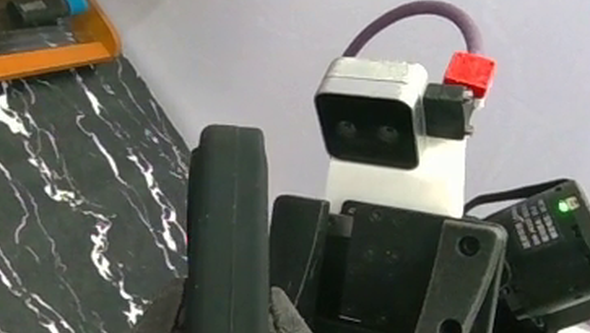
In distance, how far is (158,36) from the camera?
2.717ft

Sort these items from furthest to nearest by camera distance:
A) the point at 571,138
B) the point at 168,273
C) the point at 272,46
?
the point at 272,46 → the point at 571,138 → the point at 168,273

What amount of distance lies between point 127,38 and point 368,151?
1.955 feet

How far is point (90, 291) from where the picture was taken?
0.557 meters

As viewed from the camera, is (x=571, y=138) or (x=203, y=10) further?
(x=203, y=10)

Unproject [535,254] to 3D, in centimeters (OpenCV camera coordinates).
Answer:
(11.2, 4.1, 33.5)

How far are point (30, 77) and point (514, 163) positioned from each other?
49.0cm

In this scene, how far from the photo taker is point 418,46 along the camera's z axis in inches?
29.29

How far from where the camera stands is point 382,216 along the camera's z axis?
29.7 centimetres

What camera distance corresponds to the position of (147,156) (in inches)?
28.74

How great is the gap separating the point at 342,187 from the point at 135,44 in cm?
57.1

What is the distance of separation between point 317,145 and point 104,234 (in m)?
0.288

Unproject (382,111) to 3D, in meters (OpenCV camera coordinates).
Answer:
(0.034, -0.022, 0.287)

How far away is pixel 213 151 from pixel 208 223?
0.051 feet

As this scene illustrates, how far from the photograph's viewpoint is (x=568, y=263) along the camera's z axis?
331 millimetres

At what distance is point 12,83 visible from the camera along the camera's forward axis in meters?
0.617

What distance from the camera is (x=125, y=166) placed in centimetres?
69.1

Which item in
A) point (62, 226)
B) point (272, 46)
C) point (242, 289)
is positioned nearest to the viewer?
point (242, 289)

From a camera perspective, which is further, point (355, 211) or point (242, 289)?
point (355, 211)

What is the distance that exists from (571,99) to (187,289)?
0.680 meters

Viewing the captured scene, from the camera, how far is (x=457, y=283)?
256 mm

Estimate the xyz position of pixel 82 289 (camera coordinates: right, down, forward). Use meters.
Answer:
(-0.171, 0.099, 0.548)

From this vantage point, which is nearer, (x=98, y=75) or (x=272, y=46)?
(x=98, y=75)
